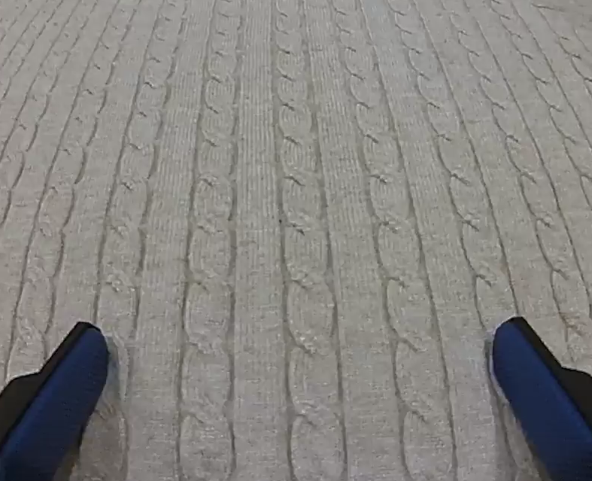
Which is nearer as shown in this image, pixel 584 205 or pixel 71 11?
pixel 584 205

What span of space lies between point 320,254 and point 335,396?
40mm

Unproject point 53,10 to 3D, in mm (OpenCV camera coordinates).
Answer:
(-145, -132, 220)

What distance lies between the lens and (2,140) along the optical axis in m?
0.157

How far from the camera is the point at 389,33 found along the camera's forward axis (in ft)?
0.626

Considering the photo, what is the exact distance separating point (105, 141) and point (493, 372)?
5.69 inches

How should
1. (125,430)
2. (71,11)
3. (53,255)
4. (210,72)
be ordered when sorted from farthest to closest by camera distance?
(71,11) > (210,72) > (53,255) > (125,430)

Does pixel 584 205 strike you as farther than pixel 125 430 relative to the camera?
Yes

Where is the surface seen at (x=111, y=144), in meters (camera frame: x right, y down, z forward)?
(-0.066, -0.033, 0.153)

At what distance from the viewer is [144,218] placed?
0.135m

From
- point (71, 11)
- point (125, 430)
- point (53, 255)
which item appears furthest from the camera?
point (71, 11)

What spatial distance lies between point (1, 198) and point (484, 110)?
0.181m

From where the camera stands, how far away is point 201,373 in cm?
10.9

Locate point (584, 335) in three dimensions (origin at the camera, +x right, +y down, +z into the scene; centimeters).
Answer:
(8.1, 2.8, 11.0)

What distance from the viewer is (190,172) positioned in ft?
0.474

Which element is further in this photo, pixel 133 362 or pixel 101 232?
pixel 101 232

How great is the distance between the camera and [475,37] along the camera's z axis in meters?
0.190

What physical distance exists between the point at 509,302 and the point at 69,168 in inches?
5.81

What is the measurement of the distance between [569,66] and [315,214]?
0.147m

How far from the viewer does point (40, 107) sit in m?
0.167

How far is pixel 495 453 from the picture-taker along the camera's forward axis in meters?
0.096

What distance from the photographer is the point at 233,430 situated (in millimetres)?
102

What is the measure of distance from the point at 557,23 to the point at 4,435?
278 mm
